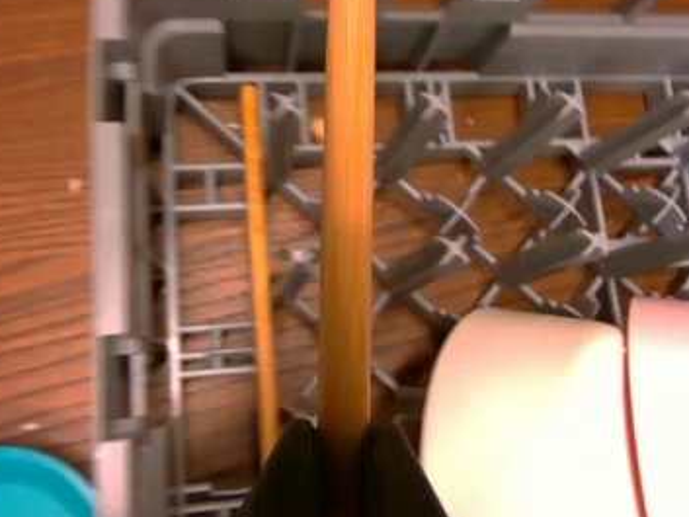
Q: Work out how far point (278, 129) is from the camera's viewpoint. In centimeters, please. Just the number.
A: 24.9
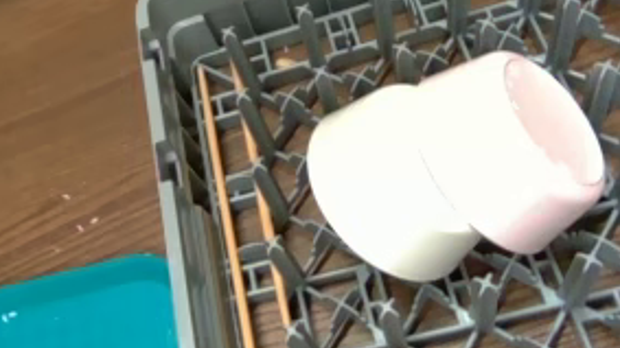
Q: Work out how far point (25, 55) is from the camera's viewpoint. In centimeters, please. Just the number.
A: 63.8
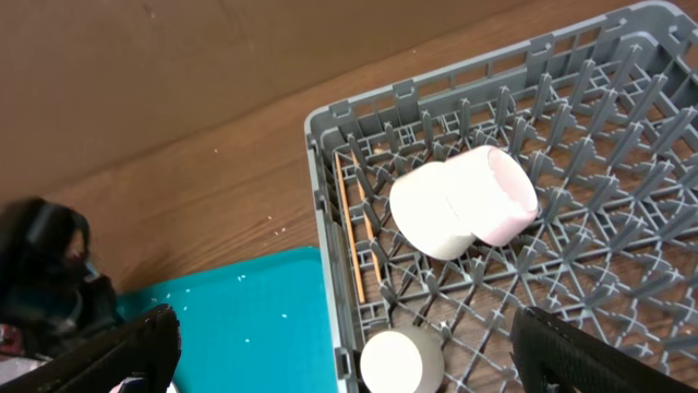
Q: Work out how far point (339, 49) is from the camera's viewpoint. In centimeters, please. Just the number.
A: 63.9
